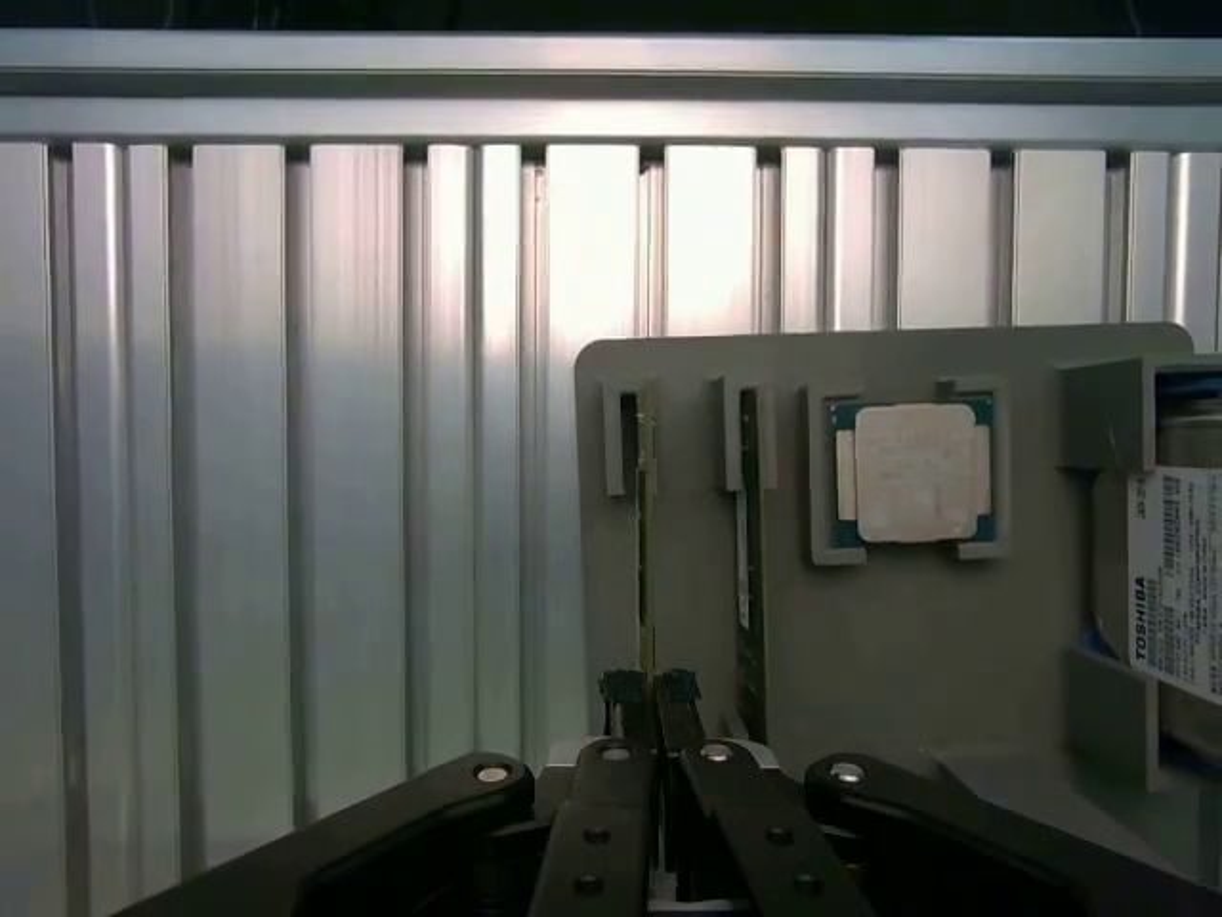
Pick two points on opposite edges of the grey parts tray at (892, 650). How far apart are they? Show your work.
Actual size ≈ 16.7 cm
Edges: (583, 557), (1087, 541)
Size in pixels = sqrt((1087 - 583)^2 + (557 - 541)^2) = 504 px
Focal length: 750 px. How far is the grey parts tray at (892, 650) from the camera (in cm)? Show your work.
Distance = focal length * actual size / size in pixels = 750 * 16.7 / 504 = 24.9 cm
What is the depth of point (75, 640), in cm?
25.6
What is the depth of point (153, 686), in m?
0.26
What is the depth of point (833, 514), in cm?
23.6
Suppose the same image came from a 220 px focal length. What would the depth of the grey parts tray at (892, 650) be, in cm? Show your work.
Distance = focal length * actual size / size in pixels = 220 * 16.7 / 504 = 7.3 cm
